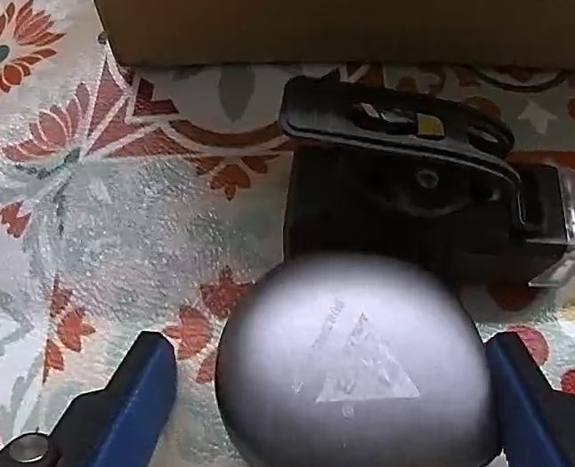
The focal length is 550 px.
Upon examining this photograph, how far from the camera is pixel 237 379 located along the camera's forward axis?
99 mm

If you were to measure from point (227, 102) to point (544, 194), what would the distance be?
92mm

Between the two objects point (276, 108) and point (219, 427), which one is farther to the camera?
point (276, 108)

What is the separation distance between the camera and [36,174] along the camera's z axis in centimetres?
14.9

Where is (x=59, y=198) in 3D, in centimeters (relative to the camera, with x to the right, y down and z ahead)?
(-6.5, -0.9, 14.5)

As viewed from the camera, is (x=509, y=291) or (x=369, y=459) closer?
(x=369, y=459)

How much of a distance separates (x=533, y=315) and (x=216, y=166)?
92 mm

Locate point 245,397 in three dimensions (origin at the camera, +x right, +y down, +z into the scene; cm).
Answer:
(-0.8, 3.0, 9.8)

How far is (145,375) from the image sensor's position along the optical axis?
101 mm

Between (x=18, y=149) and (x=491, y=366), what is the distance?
143mm

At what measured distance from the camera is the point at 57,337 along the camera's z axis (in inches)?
5.02

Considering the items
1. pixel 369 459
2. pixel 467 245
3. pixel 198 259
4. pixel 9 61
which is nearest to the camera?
pixel 369 459

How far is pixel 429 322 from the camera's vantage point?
100 millimetres

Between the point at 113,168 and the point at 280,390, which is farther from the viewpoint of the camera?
the point at 113,168

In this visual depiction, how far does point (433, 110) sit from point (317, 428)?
0.206 feet

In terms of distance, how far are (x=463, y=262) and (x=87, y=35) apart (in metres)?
0.14

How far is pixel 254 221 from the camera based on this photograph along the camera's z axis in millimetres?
140

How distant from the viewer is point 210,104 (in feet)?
0.52

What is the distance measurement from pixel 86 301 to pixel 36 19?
11.7cm

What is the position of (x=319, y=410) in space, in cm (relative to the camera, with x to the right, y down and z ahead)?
(0.5, 3.2, 9.5)

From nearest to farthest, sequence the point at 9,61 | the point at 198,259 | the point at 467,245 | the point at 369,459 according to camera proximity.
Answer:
1. the point at 369,459
2. the point at 467,245
3. the point at 198,259
4. the point at 9,61

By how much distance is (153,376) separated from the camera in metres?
0.10

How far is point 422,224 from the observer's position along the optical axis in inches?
4.31
